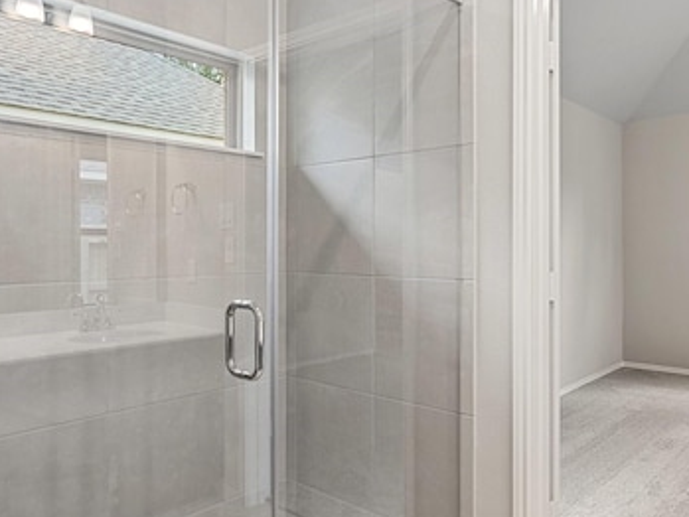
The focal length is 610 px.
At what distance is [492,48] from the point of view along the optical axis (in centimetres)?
192

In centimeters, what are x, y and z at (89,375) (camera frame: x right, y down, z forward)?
(-67, 31, 171)

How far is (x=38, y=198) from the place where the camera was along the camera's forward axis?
158 cm

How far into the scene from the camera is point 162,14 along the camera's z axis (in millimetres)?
1754

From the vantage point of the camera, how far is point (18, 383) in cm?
160

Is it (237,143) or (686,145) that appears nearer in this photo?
(237,143)

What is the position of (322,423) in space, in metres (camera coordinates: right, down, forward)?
(-0.06, 0.53, 1.99)

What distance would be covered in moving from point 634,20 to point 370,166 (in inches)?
127

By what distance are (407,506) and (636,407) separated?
9.85 ft

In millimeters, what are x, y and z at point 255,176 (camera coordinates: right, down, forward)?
(-245, -232, 1765)

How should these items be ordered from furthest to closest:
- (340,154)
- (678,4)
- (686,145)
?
(686,145) > (678,4) > (340,154)

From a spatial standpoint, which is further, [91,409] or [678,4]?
[678,4]

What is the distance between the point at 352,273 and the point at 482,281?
1.41 feet

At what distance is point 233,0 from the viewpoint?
1.79 metres

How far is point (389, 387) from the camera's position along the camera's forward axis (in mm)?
2052

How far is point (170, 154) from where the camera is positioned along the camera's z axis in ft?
5.73

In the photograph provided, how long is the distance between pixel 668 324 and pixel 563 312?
4.64 ft

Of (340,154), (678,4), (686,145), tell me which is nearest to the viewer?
(340,154)

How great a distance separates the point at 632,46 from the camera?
443 centimetres

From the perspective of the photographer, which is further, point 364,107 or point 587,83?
point 587,83

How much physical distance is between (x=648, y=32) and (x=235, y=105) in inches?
151

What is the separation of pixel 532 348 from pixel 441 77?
36.8 inches

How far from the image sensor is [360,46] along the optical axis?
6.50 feet
